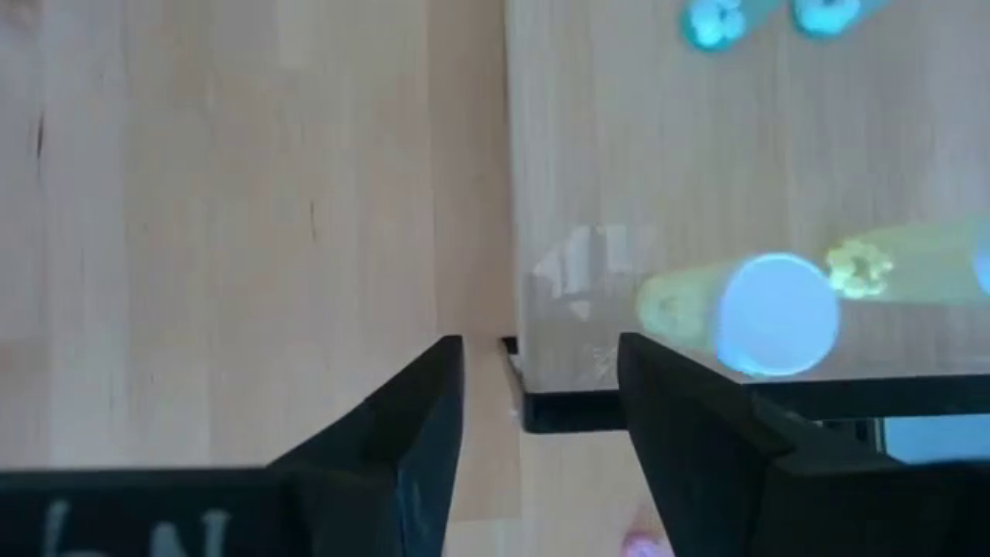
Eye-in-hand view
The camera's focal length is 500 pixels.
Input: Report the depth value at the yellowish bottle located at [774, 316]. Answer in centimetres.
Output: 10.6 cm
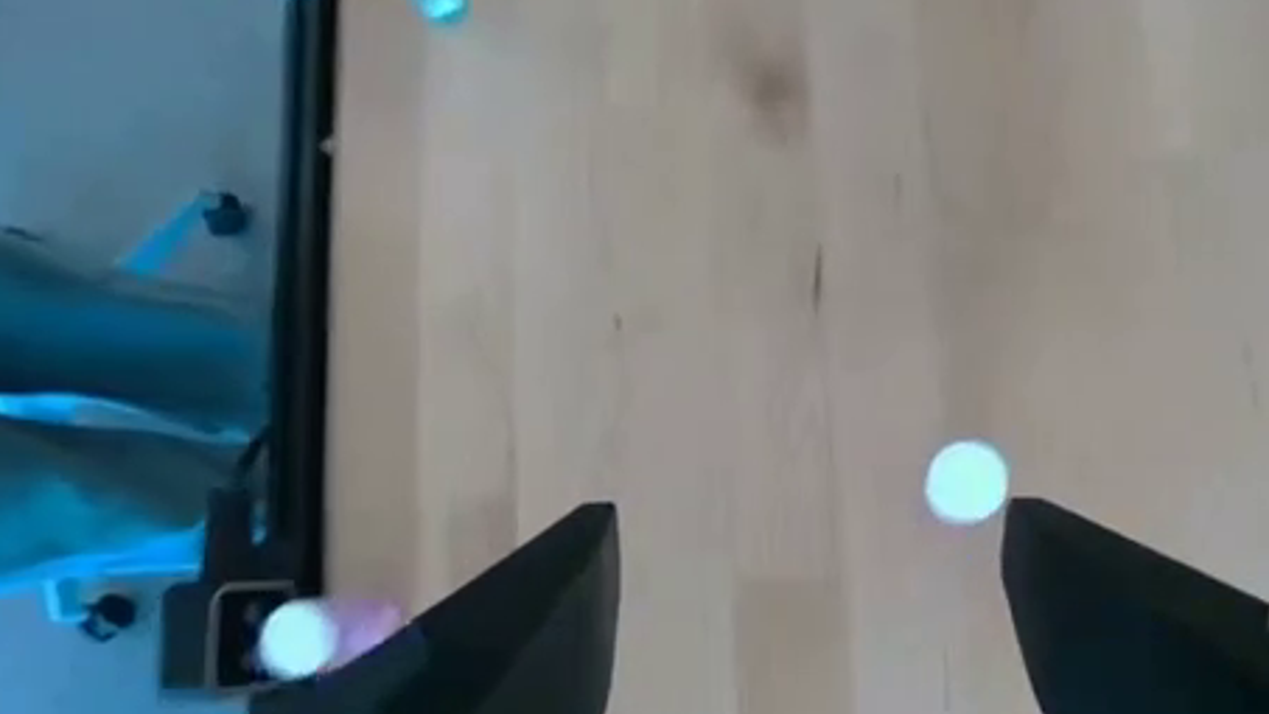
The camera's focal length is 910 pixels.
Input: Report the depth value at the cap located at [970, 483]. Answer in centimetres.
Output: 29.9 cm
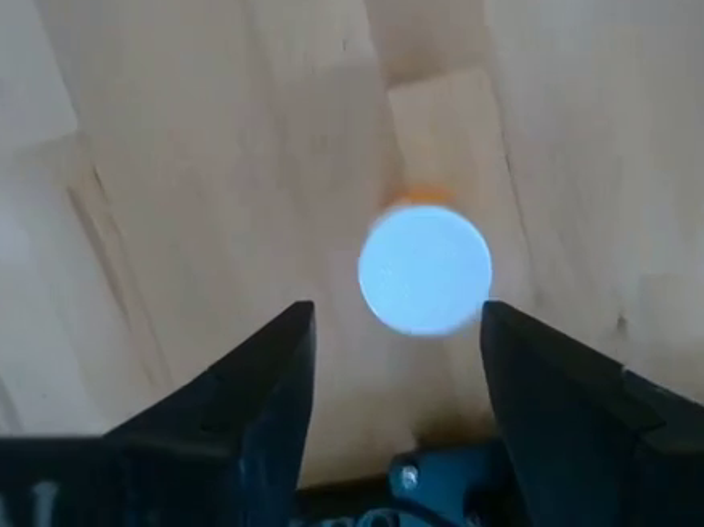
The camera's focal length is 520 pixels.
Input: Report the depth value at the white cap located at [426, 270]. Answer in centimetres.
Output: 18.0 cm
